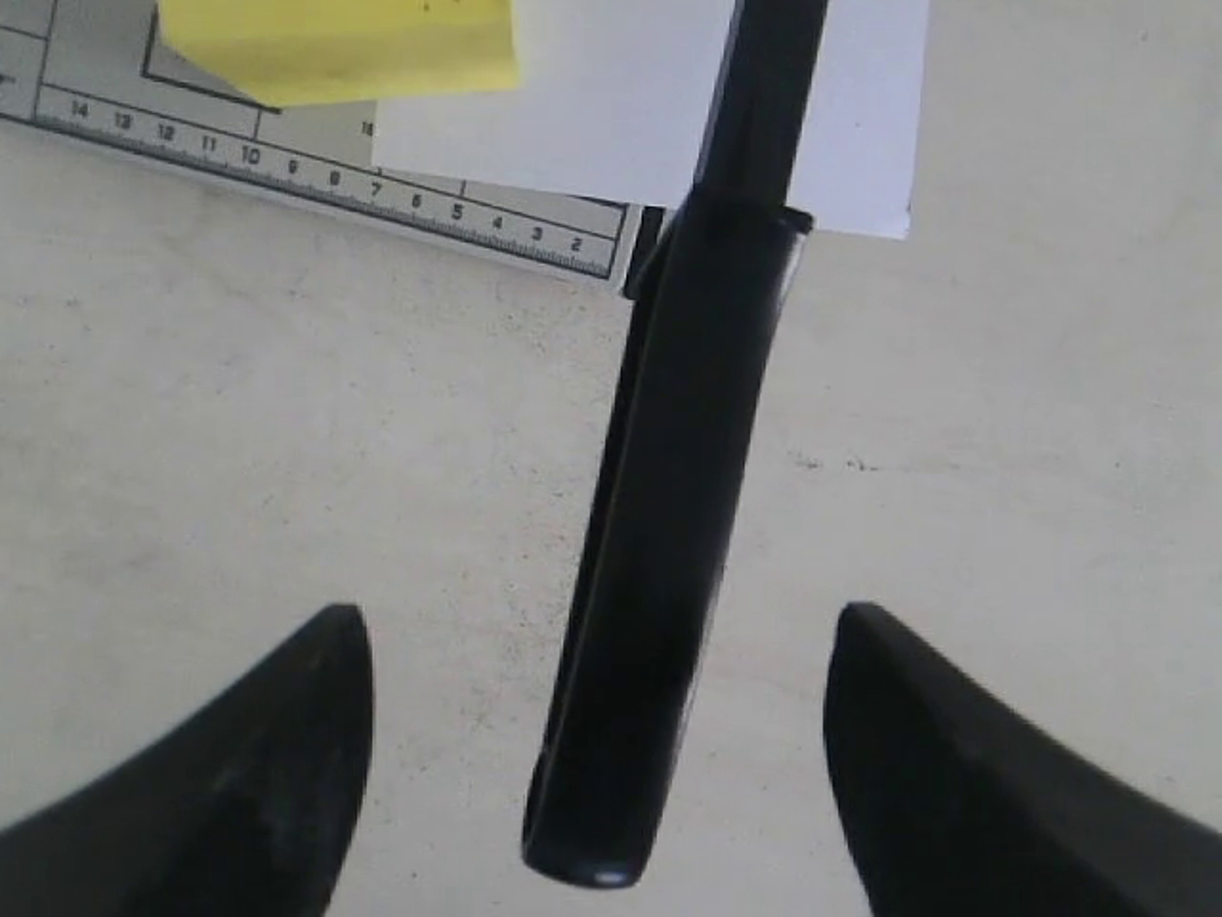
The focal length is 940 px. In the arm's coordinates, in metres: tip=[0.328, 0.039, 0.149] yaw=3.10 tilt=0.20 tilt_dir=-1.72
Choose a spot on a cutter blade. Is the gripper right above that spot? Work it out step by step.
Cutter blade: at (659, 575)
Spot straight below the gripper: (603, 667)
Error right in the picture ≈ 0.005 m
Error up in the picture ≈ 0.019 m
Picture right, in the arm's axes = (cos(yaw), sin(yaw)) = (cos(3.10), sin(3.10)) = (-0.999, 0.042)
Picture up, in the arm's axes = (-sin(yaw), cos(yaw)) = (-0.042, -0.999)
Move = error right * picture right + error up * picture up = 0.005 * (-0.999, 0.042) + 0.019 * (-0.042, -0.999) = (-0.006, -0.019) m
Target = tip + move = (0.328, 0.039) + (-0.006, -0.019) = (0.322, 0.020) m
Distance to move = sqrt((-0.006)^2 + (-0.019)^2) = 0.01992 m
Lined up (within 0.02 m)? 0.01992 < 0.02, so yes
